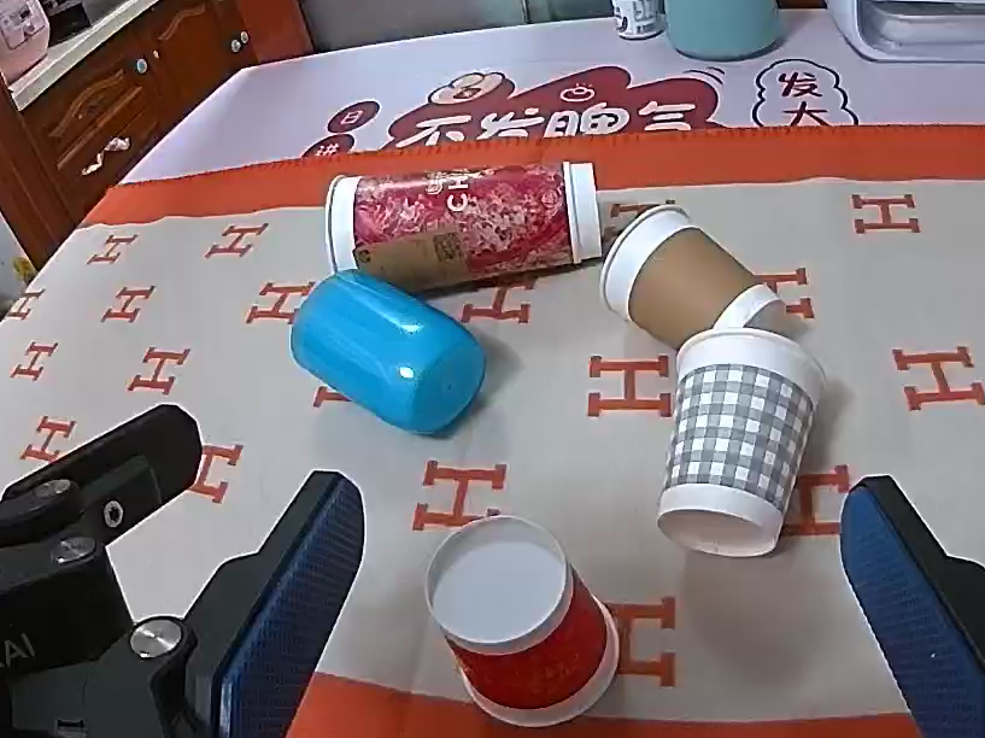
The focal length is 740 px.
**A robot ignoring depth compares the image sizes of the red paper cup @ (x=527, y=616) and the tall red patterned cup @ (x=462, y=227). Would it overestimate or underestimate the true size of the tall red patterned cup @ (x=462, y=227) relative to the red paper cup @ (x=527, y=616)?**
underestimate

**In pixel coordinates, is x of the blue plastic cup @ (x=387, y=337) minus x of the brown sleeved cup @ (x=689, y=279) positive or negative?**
negative

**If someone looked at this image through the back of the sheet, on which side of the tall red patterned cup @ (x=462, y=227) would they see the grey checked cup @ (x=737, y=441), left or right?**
left

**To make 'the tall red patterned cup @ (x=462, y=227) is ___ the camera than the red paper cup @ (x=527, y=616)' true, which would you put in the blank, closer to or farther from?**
farther from

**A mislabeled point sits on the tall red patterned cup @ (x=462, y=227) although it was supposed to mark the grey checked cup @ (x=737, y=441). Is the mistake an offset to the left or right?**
left

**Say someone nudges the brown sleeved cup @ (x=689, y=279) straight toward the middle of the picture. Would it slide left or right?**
left

